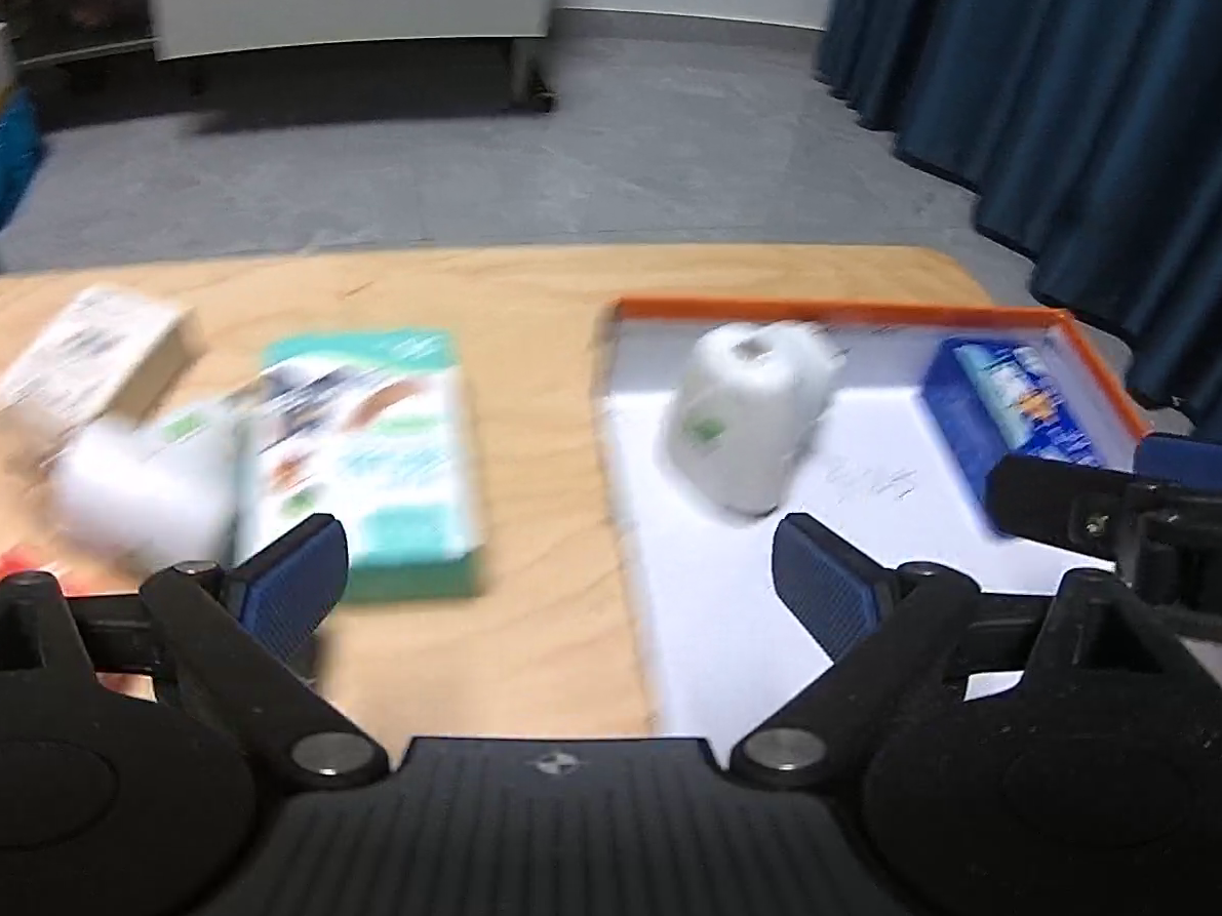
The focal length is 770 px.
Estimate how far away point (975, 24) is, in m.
1.14
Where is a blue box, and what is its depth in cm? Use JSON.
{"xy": [1013, 404], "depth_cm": 27.7}
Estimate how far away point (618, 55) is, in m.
1.54
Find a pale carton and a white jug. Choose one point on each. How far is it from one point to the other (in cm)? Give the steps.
Pale carton: at (94, 358), depth ≈ 25.9 cm
White jug: at (746, 425), depth ≈ 24.2 cm
Offset across the image ≈ 24.3 cm
Depth offset = 25.9 - 24.2 = 1.7 cm
Total distance = √(offset across the image² + depth offset²) = √(24.3² + 1.7²) = 24.4 cm
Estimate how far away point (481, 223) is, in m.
1.05
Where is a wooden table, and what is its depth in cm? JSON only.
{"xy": [536, 307], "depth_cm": 34.5}
